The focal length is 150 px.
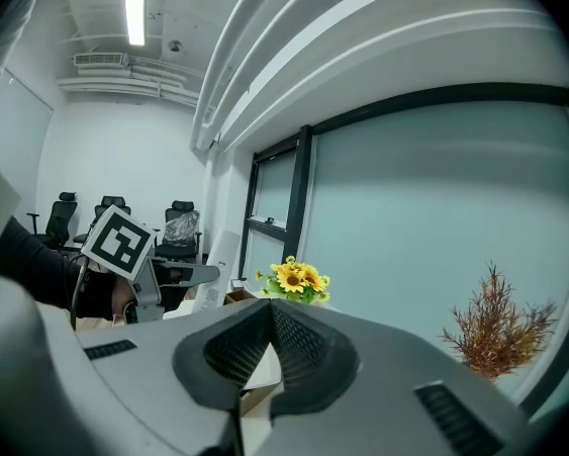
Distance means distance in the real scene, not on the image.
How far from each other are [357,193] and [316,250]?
0.46 m

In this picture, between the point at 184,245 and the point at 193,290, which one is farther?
the point at 184,245

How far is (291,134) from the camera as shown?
48.81 inches

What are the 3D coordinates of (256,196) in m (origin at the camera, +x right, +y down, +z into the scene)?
(-0.345, -0.385, 1.829)

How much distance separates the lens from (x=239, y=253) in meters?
1.92

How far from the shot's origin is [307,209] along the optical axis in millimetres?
1140

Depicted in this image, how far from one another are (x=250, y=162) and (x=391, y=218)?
5.425ft

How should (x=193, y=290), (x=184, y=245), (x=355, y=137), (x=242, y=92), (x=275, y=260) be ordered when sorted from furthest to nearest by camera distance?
(x=184, y=245)
(x=193, y=290)
(x=275, y=260)
(x=242, y=92)
(x=355, y=137)

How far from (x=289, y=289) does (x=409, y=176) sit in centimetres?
73.6

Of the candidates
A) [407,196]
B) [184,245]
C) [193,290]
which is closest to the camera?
[407,196]

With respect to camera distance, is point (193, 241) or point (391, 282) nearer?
point (391, 282)

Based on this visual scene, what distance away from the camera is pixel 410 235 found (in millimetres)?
597

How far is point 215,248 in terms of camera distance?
0.26 metres

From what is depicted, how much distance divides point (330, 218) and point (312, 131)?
684 mm

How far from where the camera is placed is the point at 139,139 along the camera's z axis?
5.234 ft

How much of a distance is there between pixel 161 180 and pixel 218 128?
1340mm

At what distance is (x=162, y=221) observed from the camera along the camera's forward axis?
2036mm

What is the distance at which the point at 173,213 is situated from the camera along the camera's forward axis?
6.290 feet

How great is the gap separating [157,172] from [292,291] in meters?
2.71

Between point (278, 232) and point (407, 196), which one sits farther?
point (278, 232)

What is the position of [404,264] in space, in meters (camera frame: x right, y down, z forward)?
(0.560, 0.170, 0.610)

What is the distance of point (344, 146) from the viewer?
2.932 ft

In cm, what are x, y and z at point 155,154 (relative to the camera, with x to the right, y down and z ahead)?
(-202.8, -116.8, 179.3)
